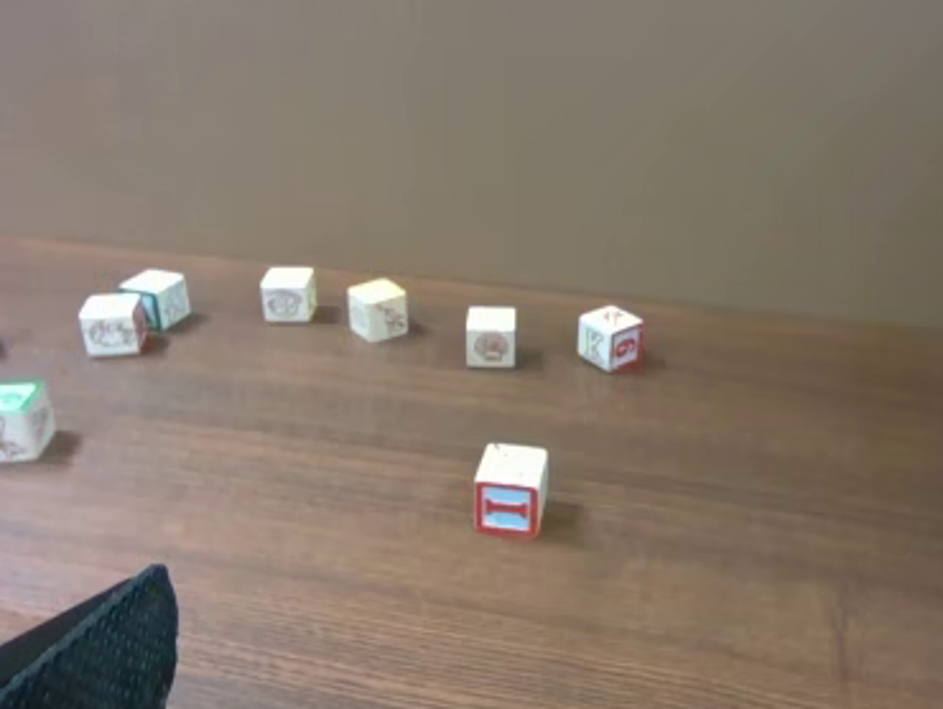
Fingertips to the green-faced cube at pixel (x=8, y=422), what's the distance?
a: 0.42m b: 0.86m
a
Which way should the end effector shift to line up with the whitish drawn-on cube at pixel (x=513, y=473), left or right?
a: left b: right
a
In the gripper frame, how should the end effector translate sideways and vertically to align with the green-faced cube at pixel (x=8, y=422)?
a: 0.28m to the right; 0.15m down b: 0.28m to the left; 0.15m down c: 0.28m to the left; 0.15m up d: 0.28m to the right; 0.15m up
b
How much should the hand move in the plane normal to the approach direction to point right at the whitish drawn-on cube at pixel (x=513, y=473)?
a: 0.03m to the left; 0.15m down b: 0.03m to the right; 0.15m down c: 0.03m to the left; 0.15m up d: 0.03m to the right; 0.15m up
a
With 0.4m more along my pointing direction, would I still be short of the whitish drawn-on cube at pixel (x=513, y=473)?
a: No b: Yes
a
